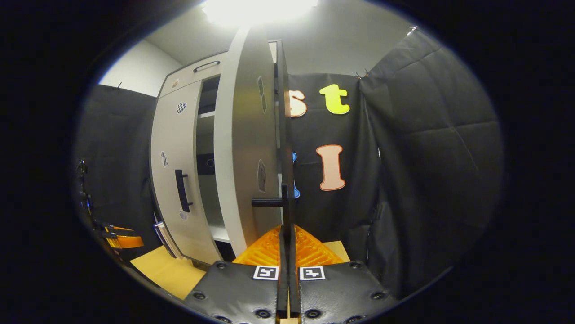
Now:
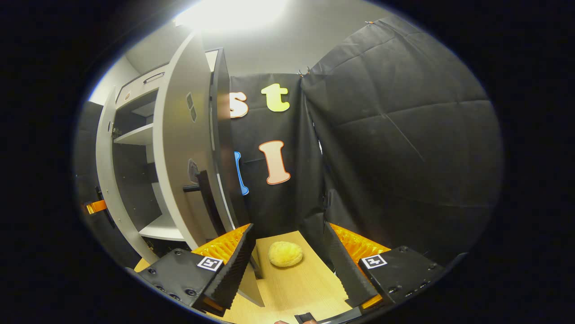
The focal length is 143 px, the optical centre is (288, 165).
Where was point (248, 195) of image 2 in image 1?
[299, 199]
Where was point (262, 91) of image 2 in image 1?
[321, 91]
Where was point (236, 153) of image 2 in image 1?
[293, 154]
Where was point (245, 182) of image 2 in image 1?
[298, 184]
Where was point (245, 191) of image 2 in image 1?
[296, 195]
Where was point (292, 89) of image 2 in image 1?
[351, 91]
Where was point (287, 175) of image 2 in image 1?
[342, 183]
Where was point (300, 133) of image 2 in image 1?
[359, 139]
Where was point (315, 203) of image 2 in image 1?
[364, 214]
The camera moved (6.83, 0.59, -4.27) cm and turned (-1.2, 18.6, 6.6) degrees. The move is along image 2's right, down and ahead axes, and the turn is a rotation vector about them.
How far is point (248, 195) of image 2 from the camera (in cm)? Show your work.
Same point in image 1: (299, 199)
Lens distortion: too large to triangulate
Estimated depth ≈ 89.1 cm
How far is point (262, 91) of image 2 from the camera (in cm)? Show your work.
Same point in image 1: (321, 91)
Lens distortion: too large to triangulate
Estimated depth ≈ 94.7 cm
